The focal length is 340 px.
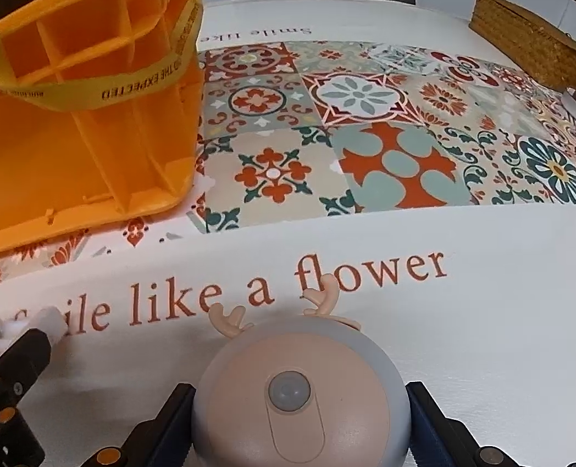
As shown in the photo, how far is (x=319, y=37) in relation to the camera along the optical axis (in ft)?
1.295

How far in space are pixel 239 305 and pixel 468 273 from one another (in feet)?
0.440

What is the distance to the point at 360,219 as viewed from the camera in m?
0.204

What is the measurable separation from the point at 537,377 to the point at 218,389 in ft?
0.578

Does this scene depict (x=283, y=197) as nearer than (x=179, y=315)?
No

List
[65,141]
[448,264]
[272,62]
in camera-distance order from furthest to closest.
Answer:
[272,62]
[448,264]
[65,141]

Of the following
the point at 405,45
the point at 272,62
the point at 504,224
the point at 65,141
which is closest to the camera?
the point at 65,141

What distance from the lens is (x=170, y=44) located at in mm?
153

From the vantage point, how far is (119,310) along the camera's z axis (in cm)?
16.7

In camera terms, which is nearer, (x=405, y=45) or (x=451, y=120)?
(x=451, y=120)

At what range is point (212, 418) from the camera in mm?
84

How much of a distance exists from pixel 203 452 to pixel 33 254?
19.8 centimetres

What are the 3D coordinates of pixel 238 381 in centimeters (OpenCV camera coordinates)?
(-1.4, 4.1, 8.9)

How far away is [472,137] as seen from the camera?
26.9cm

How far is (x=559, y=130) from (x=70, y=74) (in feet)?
1.558

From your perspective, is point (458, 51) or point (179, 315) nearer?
point (179, 315)

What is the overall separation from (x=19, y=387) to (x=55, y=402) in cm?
6.0

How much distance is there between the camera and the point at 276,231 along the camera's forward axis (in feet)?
0.647

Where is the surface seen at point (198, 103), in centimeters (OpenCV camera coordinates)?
(-7.3, -11.0, 26.0)

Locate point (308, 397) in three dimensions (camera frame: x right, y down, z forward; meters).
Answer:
(0.005, 0.044, 0.083)

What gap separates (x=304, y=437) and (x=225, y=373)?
30 millimetres

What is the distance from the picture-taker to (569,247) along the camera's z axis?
20.0cm

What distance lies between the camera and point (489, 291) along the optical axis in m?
0.175
